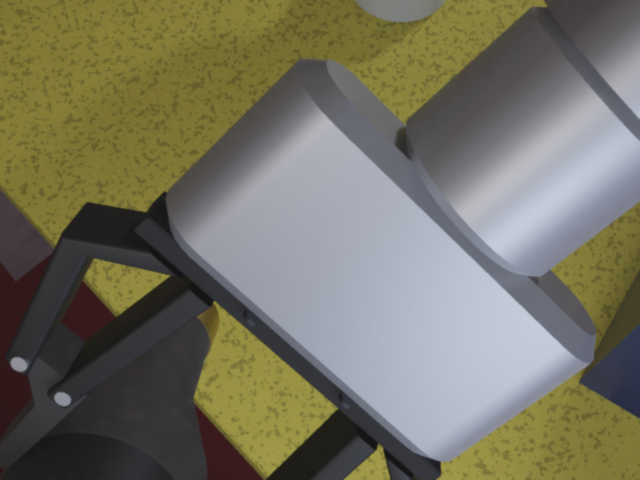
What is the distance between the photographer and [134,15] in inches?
29.02

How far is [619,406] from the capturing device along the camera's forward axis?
62.0cm

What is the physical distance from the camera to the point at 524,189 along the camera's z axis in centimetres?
20.1

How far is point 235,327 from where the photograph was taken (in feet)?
2.089

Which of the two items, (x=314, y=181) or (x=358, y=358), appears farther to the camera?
(x=358, y=358)

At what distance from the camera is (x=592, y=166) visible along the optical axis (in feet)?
0.646

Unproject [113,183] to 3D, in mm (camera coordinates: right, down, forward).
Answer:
(-149, -41, 678)

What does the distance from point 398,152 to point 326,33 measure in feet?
1.765

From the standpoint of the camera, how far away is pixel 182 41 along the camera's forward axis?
0.728 meters

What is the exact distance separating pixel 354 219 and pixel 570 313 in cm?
6.0

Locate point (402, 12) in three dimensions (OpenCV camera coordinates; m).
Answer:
(0.064, -0.175, 0.725)

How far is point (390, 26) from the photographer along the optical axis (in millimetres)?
738

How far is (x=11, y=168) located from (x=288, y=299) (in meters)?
0.504

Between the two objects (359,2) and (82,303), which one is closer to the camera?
(359,2)

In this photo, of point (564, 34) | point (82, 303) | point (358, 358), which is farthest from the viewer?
point (82, 303)

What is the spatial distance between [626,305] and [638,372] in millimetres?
64

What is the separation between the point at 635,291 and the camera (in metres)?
0.612

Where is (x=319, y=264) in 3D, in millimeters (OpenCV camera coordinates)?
(0, 6, 225)

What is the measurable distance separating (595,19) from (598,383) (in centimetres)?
45.7

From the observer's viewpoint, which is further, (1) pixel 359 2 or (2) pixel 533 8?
(1) pixel 359 2

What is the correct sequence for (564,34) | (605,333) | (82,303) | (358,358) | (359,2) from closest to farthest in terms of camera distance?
(564,34) → (358,358) → (605,333) → (359,2) → (82,303)

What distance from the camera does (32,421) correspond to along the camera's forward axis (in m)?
0.264

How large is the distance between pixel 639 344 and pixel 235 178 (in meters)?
0.380
